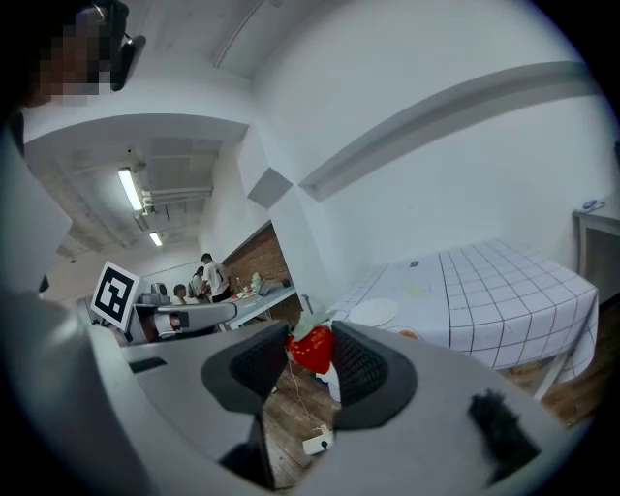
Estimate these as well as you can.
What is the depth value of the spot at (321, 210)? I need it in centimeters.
99.5 cm
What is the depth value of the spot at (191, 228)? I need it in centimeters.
362.3 cm
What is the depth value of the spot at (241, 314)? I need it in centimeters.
84.3 cm
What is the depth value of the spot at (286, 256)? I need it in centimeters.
107.8 cm
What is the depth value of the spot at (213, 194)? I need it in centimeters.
219.6 cm
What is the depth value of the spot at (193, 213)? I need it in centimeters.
301.7 cm
